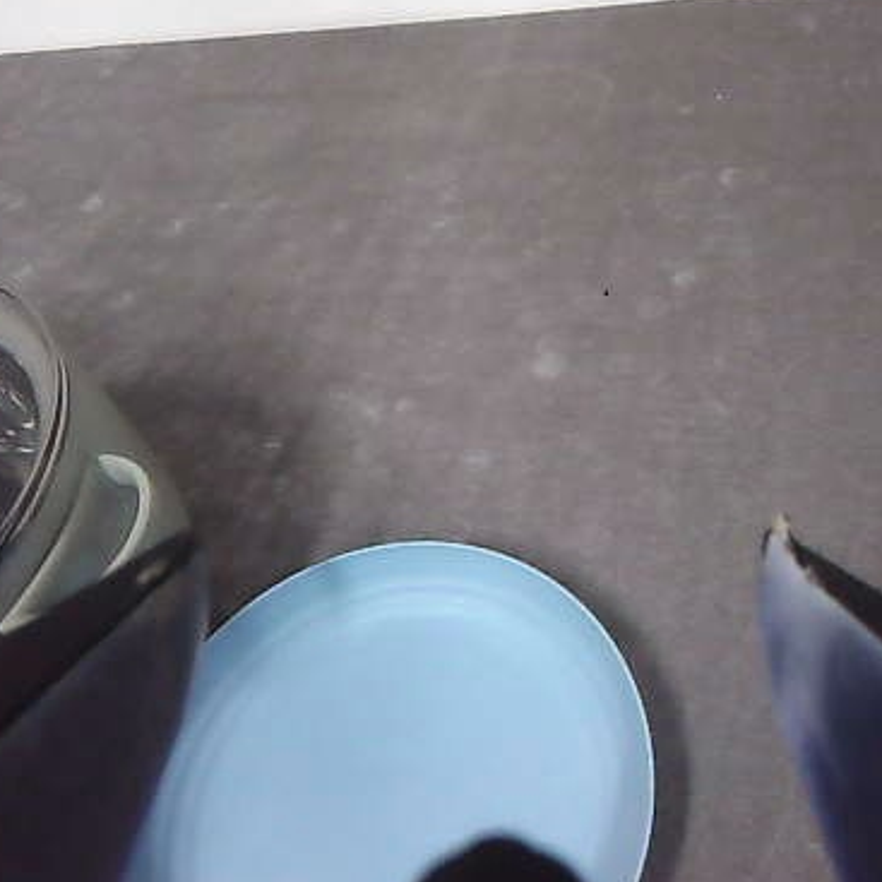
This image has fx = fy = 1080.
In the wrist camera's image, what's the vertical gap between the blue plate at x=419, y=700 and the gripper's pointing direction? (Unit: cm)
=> 21.3 cm down.
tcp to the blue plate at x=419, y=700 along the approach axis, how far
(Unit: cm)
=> 23.6 cm.
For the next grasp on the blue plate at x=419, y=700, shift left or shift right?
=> Left.
